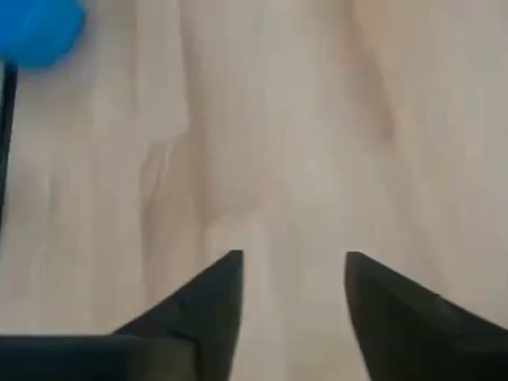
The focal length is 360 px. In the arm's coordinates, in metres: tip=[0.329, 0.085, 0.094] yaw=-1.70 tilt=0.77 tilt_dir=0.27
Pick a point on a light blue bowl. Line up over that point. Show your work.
Light blue bowl: at (18, 31)
Spot straight below the gripper: (355, 295)
Gap right in the picture: about -0.279 m
Gap up in the picture: about 0.239 m
Picture right, in the arm's axes = (cos(yaw), sin(yaw)) = (cos(-1.70), sin(-1.70)) = (-0.129, -0.992)
Picture up, in the arm's axes = (-sin(yaw), cos(yaw)) = (0.992, -0.129)
Move = gap right * picture right + gap up * picture up = -0.279 * (-0.129, -0.992) + 0.239 * (0.992, -0.129) = (0.273, 0.246) m
Goal = tip + move = (0.329, 0.085) + (0.273, 0.246) = (0.602, 0.331) m
Distance to move = sqrt(0.273^2 + 0.246^2) = 0.367 m
Lined up before the move (within 0.02 m)? 0.367 >= 0.02, so no
